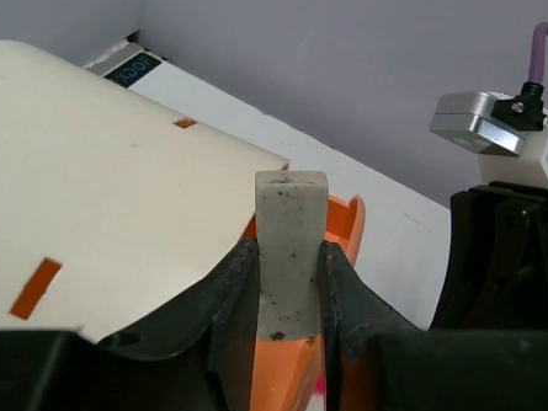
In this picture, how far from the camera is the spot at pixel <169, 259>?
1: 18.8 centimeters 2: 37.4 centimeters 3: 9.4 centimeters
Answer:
1
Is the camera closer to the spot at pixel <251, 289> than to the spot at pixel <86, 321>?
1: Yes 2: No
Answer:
1
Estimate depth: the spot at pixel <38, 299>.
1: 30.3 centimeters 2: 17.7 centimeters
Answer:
2
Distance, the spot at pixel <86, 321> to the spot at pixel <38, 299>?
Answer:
1.9 centimeters
